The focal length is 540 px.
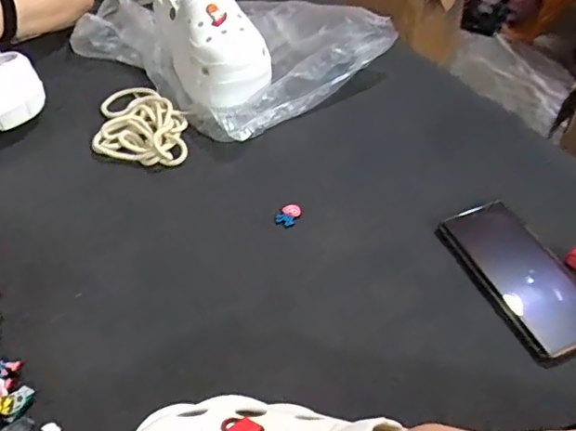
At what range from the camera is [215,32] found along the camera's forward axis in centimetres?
65.1

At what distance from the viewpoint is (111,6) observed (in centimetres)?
78.2

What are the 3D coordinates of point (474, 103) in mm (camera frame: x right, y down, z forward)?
(238, -143, 687)

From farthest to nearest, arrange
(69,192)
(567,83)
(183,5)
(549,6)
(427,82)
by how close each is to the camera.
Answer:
1. (549,6)
2. (567,83)
3. (427,82)
4. (183,5)
5. (69,192)

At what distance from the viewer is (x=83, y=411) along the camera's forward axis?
0.43 m

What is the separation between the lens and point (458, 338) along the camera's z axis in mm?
463

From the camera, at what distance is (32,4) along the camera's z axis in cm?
71.8

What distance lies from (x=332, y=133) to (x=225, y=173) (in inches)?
5.88

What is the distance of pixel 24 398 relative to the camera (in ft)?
1.40

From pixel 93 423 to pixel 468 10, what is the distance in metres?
2.41

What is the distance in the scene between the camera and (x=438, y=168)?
643 mm

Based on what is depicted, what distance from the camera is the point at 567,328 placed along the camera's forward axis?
466 millimetres

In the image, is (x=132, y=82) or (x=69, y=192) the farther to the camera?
(x=132, y=82)

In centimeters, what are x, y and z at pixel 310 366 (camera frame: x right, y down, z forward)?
(1.8, 12.2, 43.6)

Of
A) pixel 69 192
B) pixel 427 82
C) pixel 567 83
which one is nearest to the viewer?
pixel 69 192

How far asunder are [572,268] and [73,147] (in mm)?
564

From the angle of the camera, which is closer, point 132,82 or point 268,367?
point 268,367

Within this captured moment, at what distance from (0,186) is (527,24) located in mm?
2448

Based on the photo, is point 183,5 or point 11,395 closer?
point 11,395

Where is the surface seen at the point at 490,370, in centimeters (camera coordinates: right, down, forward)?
(16.7, 12.7, 44.3)

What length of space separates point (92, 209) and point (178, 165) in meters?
0.10

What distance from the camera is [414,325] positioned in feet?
1.60

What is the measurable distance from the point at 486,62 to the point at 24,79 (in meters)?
1.77
